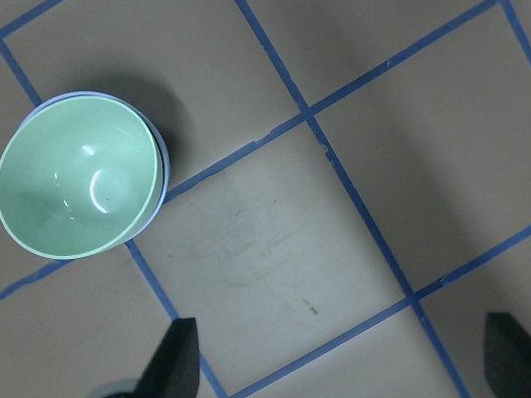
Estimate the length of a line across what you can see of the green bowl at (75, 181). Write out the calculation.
True size ≈ 14.2 cm
Edge pixels: (14, 135), (147, 224)
Size in the image = √((147 − 14)² + (224 − 135)²) = 160 px
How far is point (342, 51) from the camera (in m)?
0.49
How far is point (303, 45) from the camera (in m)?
0.49
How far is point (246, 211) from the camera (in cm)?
51.5
